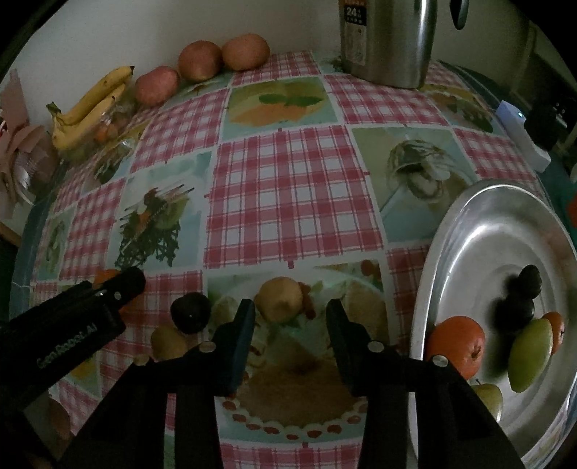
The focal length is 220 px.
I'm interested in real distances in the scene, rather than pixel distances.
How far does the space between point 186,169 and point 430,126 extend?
25.4 centimetres

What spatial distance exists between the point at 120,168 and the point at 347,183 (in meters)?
0.277

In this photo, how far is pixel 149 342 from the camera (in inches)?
5.19

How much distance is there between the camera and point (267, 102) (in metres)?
0.222

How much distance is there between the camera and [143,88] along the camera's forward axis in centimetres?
24.8

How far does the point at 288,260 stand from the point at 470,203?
0.428ft

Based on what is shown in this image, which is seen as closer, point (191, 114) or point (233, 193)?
point (233, 193)

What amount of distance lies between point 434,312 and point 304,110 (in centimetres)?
21.5

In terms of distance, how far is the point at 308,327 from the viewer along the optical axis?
0.411 feet

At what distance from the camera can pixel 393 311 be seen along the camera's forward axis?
0.397 feet

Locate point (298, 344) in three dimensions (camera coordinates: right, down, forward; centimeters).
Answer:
(0.6, 6.5, 12.2)

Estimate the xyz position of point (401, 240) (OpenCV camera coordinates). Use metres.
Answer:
(0.078, 0.003, 0.139)

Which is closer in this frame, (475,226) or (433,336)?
(433,336)

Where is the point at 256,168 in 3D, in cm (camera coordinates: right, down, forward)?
(-2.7, -5.6, 18.1)

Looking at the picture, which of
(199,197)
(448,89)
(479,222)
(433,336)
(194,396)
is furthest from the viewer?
(448,89)

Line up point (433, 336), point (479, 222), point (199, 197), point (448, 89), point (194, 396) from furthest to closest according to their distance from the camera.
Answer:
point (448, 89) > point (199, 197) > point (479, 222) > point (433, 336) > point (194, 396)

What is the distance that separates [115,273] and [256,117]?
19.8 cm

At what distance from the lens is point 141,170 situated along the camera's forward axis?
21.1 cm

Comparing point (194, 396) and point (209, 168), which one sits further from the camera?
point (209, 168)

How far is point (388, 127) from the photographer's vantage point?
0.184 metres

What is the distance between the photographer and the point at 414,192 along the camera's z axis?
0.500 ft

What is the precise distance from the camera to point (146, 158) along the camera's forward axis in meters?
0.219

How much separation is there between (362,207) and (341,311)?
82 mm
